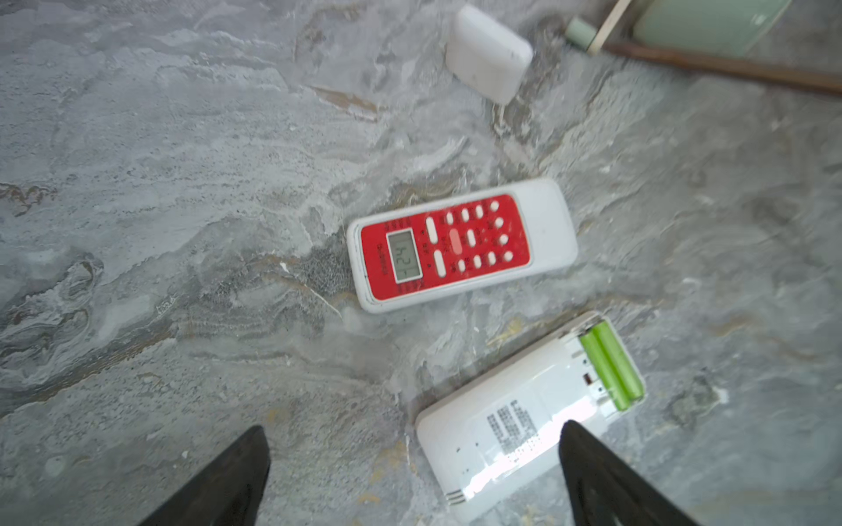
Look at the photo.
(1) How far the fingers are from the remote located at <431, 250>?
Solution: approximately 99 millimeters
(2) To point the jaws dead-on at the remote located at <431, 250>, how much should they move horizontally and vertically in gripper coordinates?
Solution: 13 millimeters right / 21 millimeters up
